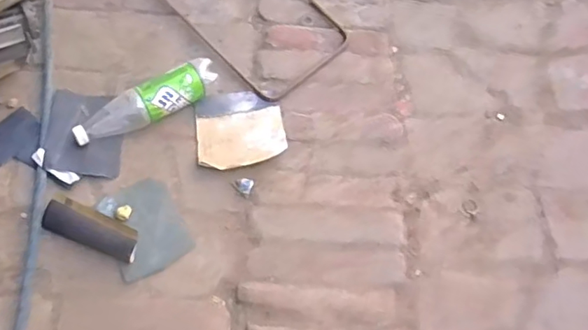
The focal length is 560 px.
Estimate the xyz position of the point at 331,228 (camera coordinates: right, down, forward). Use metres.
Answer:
(0.049, 0.091, 0.824)

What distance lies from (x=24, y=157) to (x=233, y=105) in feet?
1.094

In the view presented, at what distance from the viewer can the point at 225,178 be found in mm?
839

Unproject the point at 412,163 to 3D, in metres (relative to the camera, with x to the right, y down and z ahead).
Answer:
(0.180, -0.004, 0.905)

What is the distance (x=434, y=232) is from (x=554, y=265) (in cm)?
17.9

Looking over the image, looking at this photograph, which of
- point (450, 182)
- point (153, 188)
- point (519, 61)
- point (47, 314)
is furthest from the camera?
point (519, 61)

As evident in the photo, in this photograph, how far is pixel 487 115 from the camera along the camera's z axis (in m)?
0.968

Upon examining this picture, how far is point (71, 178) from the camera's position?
0.783 m

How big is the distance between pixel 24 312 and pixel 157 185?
0.252 metres

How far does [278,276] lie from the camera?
31.17 inches

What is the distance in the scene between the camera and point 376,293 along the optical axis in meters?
0.812

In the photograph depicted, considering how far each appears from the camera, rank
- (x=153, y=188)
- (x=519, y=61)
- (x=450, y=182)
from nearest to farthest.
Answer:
1. (x=153, y=188)
2. (x=450, y=182)
3. (x=519, y=61)

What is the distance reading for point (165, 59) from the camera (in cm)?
90.6

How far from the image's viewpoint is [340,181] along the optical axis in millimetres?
857

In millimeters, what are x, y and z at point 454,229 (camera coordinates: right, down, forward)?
(235, 95, 882)

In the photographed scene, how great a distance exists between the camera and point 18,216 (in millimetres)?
764

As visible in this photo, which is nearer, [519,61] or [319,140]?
[319,140]

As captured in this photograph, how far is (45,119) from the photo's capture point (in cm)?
80.9

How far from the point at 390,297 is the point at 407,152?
0.231 meters

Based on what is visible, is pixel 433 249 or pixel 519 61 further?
pixel 519 61

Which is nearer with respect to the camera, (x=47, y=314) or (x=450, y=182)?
(x=47, y=314)

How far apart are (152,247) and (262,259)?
0.158 meters

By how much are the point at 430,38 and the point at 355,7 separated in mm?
144
